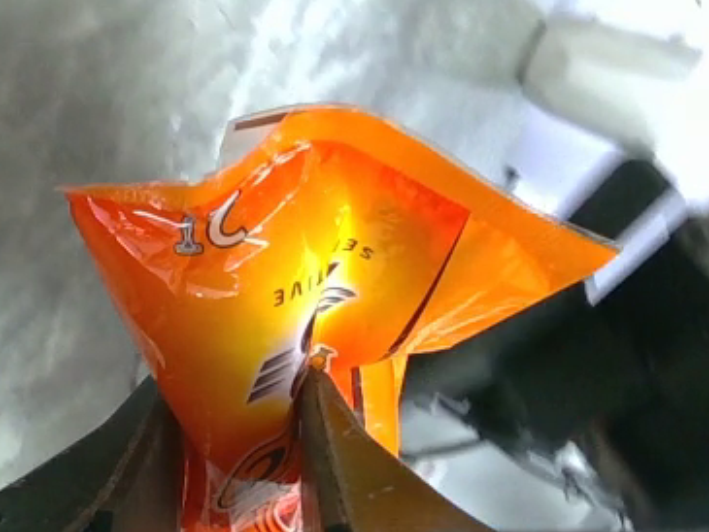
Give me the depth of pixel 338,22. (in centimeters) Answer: The camera is 25.3 centimeters from pixel 338,22.
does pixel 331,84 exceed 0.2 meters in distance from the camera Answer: yes
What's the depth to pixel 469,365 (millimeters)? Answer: Around 262 millimeters.
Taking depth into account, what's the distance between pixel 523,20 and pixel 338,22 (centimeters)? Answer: roughly 30.7 centimeters
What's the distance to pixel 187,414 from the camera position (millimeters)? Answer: Somewhere near 120 millimeters.
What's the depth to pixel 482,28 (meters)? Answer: Looks like 0.430 meters.
